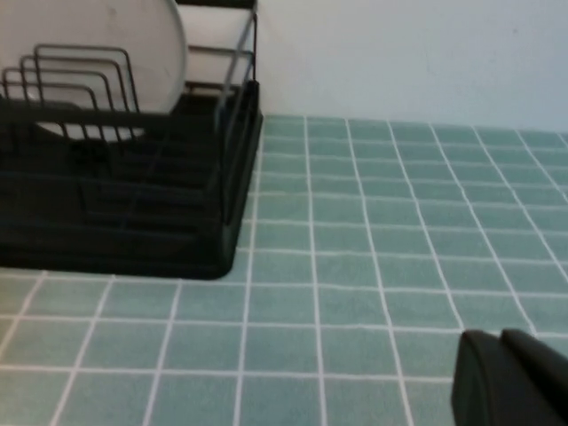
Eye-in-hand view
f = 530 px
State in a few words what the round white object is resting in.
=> A black rack
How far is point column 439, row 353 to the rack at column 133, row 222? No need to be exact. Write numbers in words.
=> Two hundred four millimetres
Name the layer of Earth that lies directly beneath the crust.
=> The mantle
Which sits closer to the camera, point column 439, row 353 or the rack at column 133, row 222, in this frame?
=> Point column 439, row 353
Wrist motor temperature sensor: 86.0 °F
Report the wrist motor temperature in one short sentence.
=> The wrist motor temperature is 86.0 °F.
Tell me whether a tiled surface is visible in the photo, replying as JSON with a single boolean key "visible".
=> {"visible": true}
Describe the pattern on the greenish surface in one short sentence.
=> It has a grid of pale lines between square tiles.
